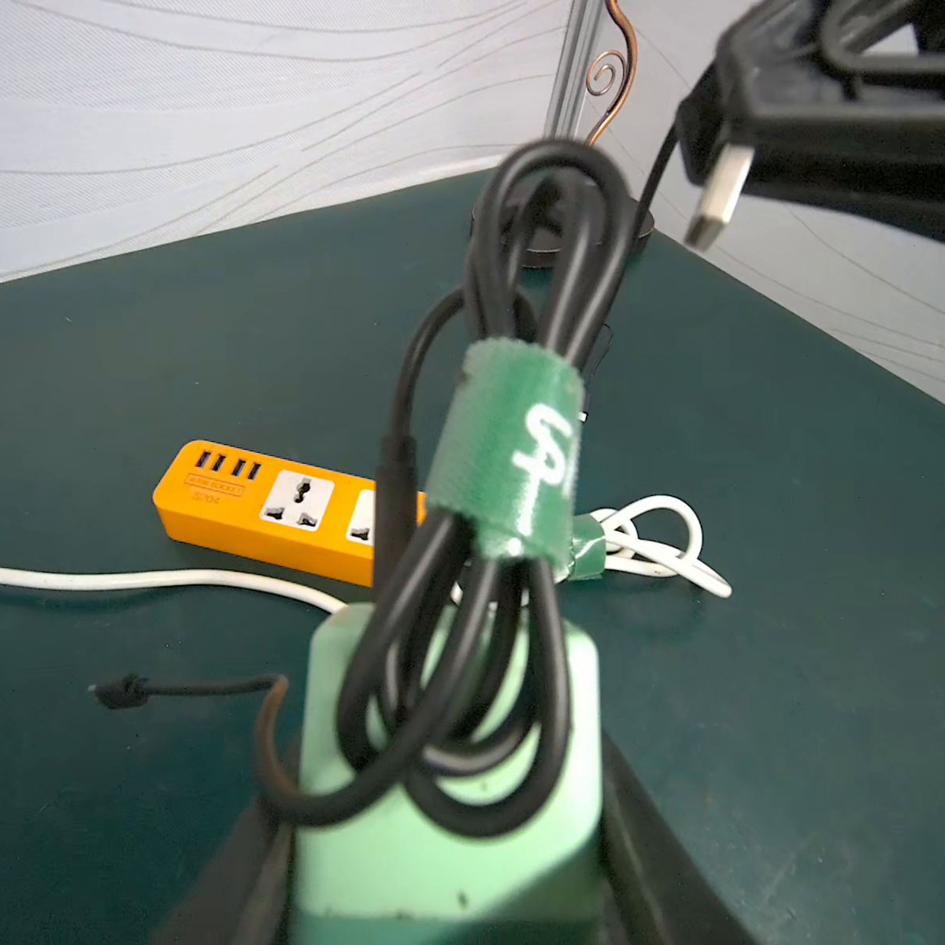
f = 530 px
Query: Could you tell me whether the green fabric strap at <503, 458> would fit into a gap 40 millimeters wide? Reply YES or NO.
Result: YES.
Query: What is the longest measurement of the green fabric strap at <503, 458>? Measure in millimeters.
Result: Maybe 28 millimeters.
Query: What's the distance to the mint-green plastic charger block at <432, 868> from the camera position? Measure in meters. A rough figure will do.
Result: It's 0.07 meters away.
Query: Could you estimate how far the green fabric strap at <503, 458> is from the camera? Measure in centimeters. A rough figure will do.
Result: That's 7 centimeters.
